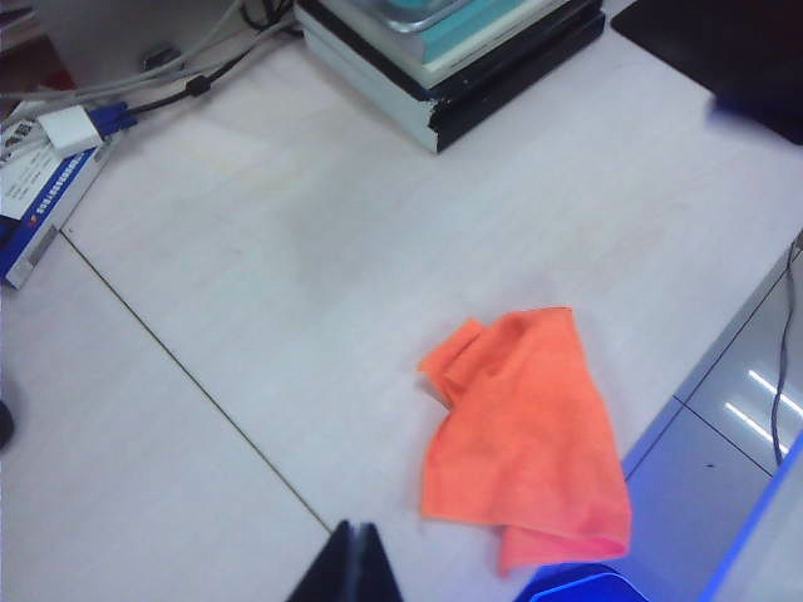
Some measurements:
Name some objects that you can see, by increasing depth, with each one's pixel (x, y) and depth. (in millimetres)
1. orange cloth: [525, 445], 448 mm
2. book: [40, 190], 514 mm
3. gray cable: [26, 146], 535 mm
4. gray cable: [34, 131], 539 mm
5. gray cable: [52, 105], 541 mm
6. book: [432, 55], 550 mm
7. book: [436, 117], 569 mm
8. black cable: [198, 85], 583 mm
9. gray cable: [202, 44], 605 mm
10. black mouse pad: [748, 53], 702 mm

